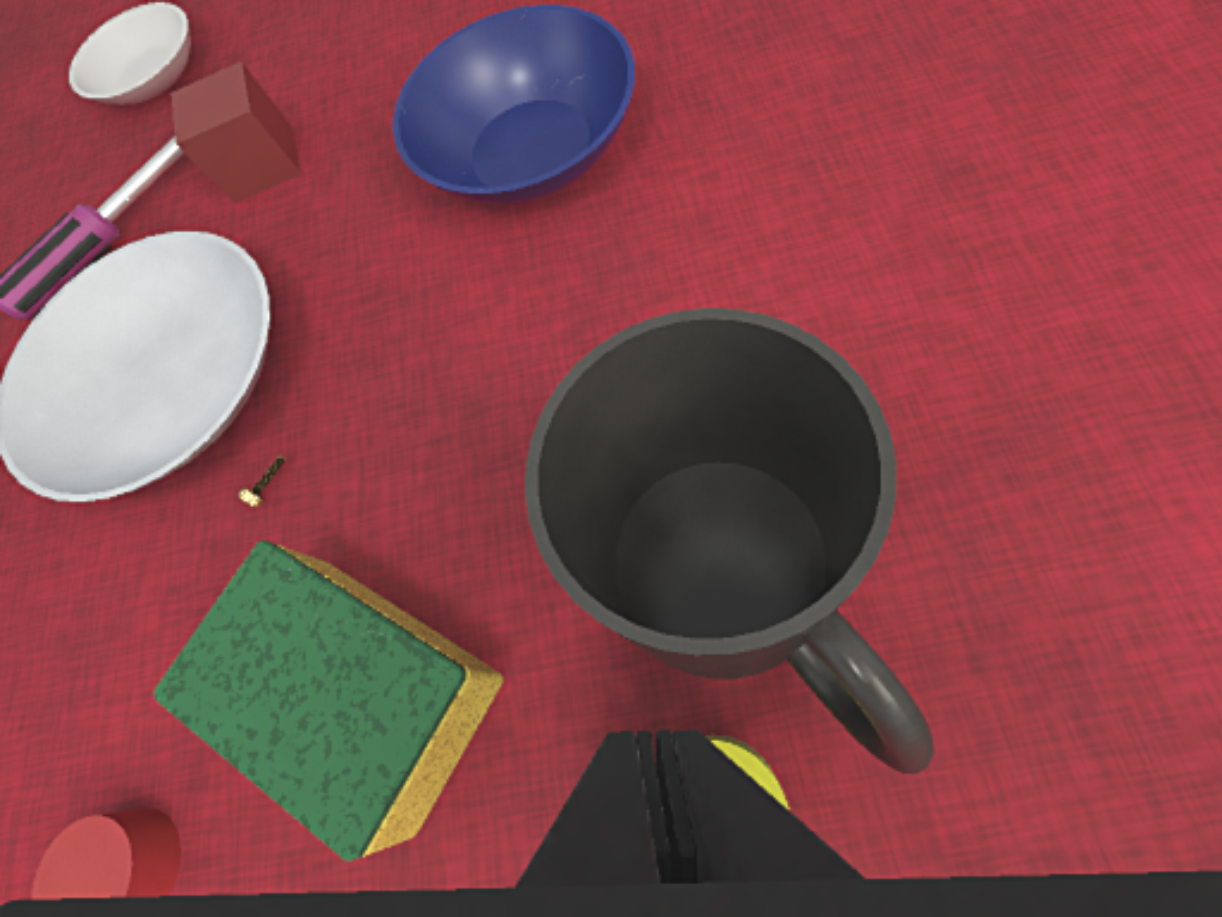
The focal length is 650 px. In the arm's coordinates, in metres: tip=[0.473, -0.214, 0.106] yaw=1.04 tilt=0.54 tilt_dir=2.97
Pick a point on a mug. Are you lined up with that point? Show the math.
Mug: pixel (726, 507)
Going straight down, the gripper lands at: (695, 737)
Error right in the image ≈ 0.016 m
Error up in the image ≈ 0.075 m
Image right, in the arm's axes = (cos(yaw), sin(yaw)) = (cos(1.04), sin(1.04)) = (0.506, 0.862)
Image up, in the arm's axes = (-sin(yaw), cos(yaw)) = (-0.862, 0.506)
Move = error right × image right + error up × image up = 0.016 × (0.506, 0.862) + 0.075 × (-0.862, 0.506) = (-0.057, 0.052) m
New position = tip + move = (0.473, -0.214) + (-0.057, 0.052) = (0.416, -0.162) m
Length of the move = √((-0.057)² + 0.052²) = 0.077 m
Lined up (within 0.02 m)? 0.077 ≥ 0.02, so no
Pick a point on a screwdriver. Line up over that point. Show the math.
Screwdriver: pixel (75, 244)
Going straight down, the gripper lands at: (695, 737)
Error right in the image ≈ -0.304 m
Error up in the image ≈ 0.239 m
Image right, in the arm's axes = (cos(yaw), sin(yaw)) = (cos(1.04), sin(1.04)) = (0.506, 0.862)
Image up, in the arm's axes = (-sin(yaw), cos(yaw)) = (-0.862, 0.506)
Move = error right × image right + error up × image up = -0.304 × (0.506, 0.862) + 0.239 × (-0.862, 0.506) = (-0.360, -0.141) m
New position = tip + move = (0.473, -0.214) + (-0.360, -0.141) = (0.113, -0.355) m
Length of the move = √((-0.360)² + (-0.141)²) = 0.387 m
Lined up before moving (within 0.02 m)? 0.387 ≥ 0.02, so no
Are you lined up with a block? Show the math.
Block: pixel (235, 132)
Going straight down, the gripper lands at: (695, 737)
Error right in the image ≈ -0.203 m
Error up in the image ≈ 0.275 m
Image right, in the arm's axes = (cos(yaw), sin(yaw)) = (cos(1.04), sin(1.04)) = (0.506, 0.862)
Image up, in the arm's axes = (-sin(yaw), cos(yaw)) = (-0.862, 0.506)
Move = error right × image right + error up × image up = -0.203 × (0.506, 0.862) + 0.275 × (-0.862, 0.506) = (-0.340, -0.036) m
New position = tip + move = (0.473, -0.214) + (-0.340, -0.036) = (0.133, -0.250) m
Length of the move = √((-0.340)² + (-0.036)²) = 0.342 m
Lined up (within 0.02 m)? 0.342 ≥ 0.02, so no
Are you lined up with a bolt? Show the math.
Bolt: pixel (263, 481)
Going straight down, the gripper lands at: (695, 737)
Error right in the image ≈ -0.174 m
Error up in the image ≈ 0.101 m
Image right, in the arm's axes = (cos(yaw), sin(yaw)) = (cos(1.04), sin(1.04)) = (0.506, 0.862)
Image up, in the arm's axes = (-sin(yaw), cos(yaw)) = (-0.862, 0.506)
Move = error right × image right + error up × image up = -0.174 × (0.506, 0.862) + 0.101 × (-0.862, 0.506) = (-0.175, -0.099) m
New position = tip + move = (0.473, -0.214) + (-0.175, -0.099) = (0.298, -0.313) m
Length of the move = √((-0.175)² + (-0.099)²) = 0.201 m
Lined up (within 0.02 m)? 0.201 ≥ 0.02, so no
